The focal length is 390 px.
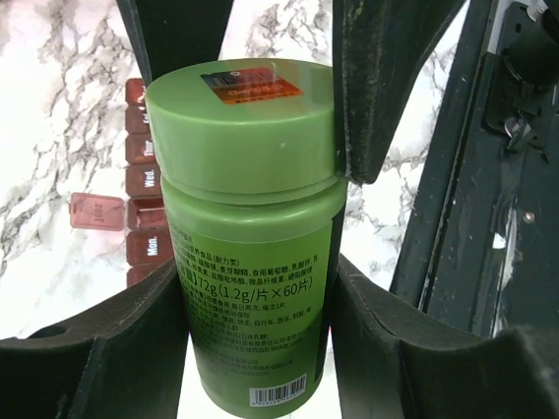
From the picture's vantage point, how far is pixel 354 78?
6.9 cm

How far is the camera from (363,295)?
0.326 ft

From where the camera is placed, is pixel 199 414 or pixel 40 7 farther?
pixel 40 7

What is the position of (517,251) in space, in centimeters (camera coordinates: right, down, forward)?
(22.5, 4.0, 36.3)

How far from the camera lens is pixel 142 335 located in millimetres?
88

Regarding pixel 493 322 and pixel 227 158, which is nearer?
pixel 227 158

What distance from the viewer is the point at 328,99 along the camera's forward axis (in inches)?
3.21

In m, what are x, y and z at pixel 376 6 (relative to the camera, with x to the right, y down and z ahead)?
(0.015, -0.032, 0.061)

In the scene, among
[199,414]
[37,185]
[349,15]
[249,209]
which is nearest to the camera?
[349,15]

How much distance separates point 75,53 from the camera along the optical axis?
371 mm

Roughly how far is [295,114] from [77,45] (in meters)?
0.387

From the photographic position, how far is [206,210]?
0.086m

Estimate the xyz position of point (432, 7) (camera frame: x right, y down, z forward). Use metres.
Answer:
(0.028, -0.037, 0.070)

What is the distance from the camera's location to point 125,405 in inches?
3.12

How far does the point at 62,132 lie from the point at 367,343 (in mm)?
350

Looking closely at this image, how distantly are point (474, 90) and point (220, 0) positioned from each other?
40.3 cm

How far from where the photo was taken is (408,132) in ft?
1.294

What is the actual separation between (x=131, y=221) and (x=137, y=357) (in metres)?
0.236

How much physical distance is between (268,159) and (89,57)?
1.226 ft

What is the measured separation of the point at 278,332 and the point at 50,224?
28.0cm

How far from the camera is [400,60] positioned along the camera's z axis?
0.071 meters

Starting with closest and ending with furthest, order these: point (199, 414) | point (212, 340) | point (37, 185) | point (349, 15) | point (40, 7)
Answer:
point (349, 15), point (212, 340), point (199, 414), point (37, 185), point (40, 7)

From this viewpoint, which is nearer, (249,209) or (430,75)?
(249,209)
